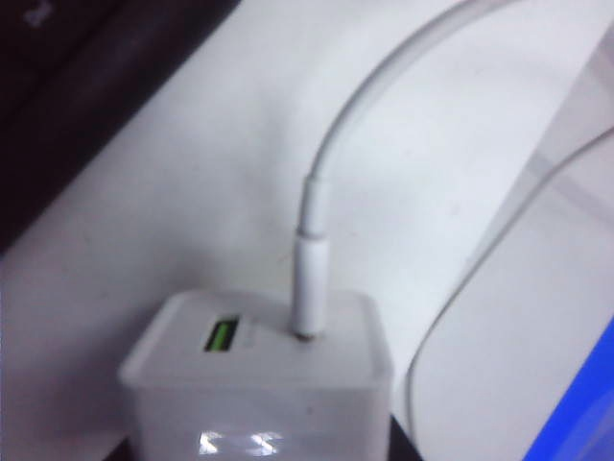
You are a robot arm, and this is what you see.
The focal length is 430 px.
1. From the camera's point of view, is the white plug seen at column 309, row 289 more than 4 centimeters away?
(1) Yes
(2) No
1
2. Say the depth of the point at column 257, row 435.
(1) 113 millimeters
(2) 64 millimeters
2
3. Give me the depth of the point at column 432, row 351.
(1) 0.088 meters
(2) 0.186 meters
2
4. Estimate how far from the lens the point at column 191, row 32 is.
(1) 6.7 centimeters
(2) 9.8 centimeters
1
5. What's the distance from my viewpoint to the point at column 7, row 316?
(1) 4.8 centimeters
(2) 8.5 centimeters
2
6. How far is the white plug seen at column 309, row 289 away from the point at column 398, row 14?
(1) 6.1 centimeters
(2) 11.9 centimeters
1
